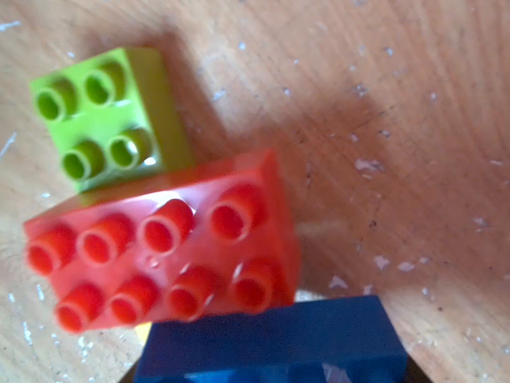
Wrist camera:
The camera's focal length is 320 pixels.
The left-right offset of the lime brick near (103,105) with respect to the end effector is 4.6 centimetres left.
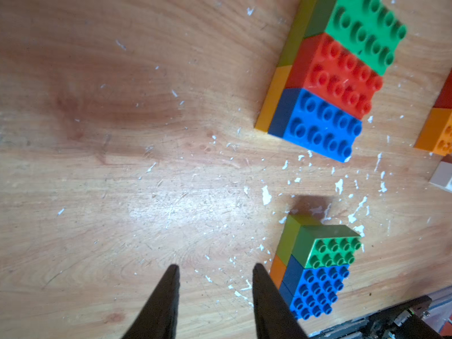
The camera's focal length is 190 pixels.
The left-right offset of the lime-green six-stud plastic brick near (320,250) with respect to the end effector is 9.3 centimetres right.
